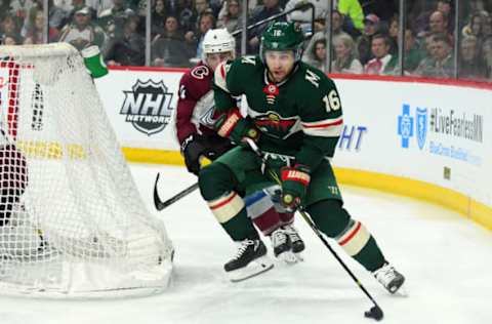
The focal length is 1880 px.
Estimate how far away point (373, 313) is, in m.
6.37
